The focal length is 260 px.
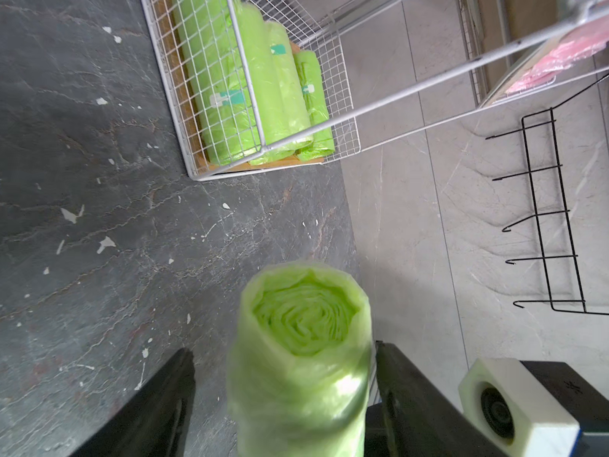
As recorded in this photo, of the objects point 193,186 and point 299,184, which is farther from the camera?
point 299,184

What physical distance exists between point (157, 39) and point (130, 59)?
0.034 m

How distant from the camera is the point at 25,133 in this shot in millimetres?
125

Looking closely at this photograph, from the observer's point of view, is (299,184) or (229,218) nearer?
(229,218)

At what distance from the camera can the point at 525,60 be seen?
0.159m

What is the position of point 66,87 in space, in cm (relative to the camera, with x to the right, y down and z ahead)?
(-14.6, -8.1, 14.3)

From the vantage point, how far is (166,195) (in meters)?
0.195

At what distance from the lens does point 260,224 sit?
0.975ft

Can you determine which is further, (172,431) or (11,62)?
(11,62)

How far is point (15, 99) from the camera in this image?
0.403ft

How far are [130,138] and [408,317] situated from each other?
64.4 cm

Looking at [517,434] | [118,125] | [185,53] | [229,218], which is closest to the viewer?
[517,434]

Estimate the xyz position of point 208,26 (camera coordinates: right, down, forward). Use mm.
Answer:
(-74, -147, 187)

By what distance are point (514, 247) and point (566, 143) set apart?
0.188 m

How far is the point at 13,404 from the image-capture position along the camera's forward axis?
0.113 meters

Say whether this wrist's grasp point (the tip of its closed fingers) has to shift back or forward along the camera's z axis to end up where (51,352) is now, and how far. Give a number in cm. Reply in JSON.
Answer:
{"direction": "forward", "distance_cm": 2.9}

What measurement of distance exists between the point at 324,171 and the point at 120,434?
0.471 meters

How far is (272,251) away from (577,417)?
0.253 metres

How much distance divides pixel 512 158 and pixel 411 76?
9.92 inches

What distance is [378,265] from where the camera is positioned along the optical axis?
0.651m

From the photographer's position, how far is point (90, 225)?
147 mm

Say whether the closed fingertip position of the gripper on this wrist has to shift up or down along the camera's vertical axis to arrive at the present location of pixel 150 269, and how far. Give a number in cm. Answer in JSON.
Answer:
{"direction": "up", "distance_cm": 1.9}

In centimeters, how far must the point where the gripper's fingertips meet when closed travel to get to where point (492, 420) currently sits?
9.9

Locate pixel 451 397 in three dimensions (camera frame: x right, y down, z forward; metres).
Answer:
(0.327, 0.354, 0.613)

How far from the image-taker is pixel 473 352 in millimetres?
581

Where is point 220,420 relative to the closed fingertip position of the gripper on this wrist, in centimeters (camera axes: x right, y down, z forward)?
(-6.4, 10.2, 11.6)

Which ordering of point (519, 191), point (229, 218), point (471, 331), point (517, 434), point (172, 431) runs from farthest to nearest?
point (471, 331), point (519, 191), point (229, 218), point (517, 434), point (172, 431)
